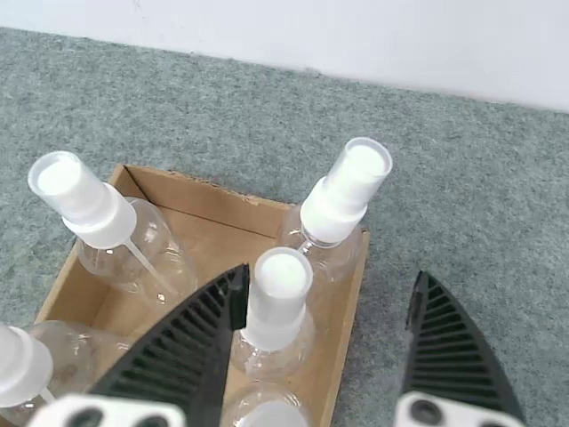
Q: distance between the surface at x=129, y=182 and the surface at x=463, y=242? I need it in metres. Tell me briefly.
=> Best guess: 0.238 m.
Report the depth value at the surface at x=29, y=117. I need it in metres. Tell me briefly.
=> Close to 0.341 m.
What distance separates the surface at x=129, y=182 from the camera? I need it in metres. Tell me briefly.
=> 0.268 m.
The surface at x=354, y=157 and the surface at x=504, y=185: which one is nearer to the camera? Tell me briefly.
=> Looks like the surface at x=354, y=157.
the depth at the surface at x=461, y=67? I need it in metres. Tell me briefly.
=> It's 0.332 m away.
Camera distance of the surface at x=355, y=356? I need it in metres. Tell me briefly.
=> 0.257 m, roughly.
